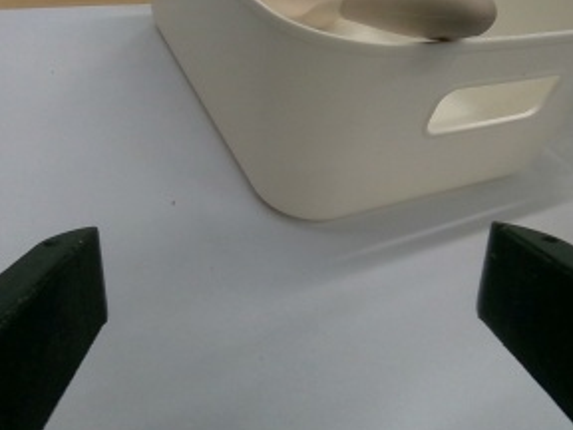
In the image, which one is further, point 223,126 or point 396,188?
point 223,126

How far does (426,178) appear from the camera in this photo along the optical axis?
219 mm

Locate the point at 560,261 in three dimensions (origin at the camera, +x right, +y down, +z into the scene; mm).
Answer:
(48, 8, 80)

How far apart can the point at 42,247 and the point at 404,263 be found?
16.4 cm

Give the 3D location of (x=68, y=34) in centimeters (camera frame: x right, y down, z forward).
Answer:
(-16.4, -13.5, 31.0)

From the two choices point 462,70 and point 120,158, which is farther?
point 120,158

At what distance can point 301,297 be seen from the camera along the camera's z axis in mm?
184

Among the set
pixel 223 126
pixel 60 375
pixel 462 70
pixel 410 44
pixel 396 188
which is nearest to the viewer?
pixel 60 375

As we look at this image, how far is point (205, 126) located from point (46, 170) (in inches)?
3.65

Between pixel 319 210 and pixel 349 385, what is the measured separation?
0.260 feet

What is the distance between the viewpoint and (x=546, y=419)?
165 mm

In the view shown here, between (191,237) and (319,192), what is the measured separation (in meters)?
0.062

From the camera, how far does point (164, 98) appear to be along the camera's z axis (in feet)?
0.889

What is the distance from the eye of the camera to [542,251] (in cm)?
8.4

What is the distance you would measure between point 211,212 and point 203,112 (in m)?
0.086

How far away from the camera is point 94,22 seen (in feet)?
1.081

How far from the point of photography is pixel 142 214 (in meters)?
0.201

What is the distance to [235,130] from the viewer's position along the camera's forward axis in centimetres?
22.0

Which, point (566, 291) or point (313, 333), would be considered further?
point (313, 333)

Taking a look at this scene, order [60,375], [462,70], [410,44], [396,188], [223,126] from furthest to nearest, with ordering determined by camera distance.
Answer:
[223,126]
[396,188]
[462,70]
[410,44]
[60,375]

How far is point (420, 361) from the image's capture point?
17.3cm

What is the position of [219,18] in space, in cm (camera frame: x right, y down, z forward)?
(-3.0, -8.7, 19.1)

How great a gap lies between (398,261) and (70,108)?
20.6 centimetres
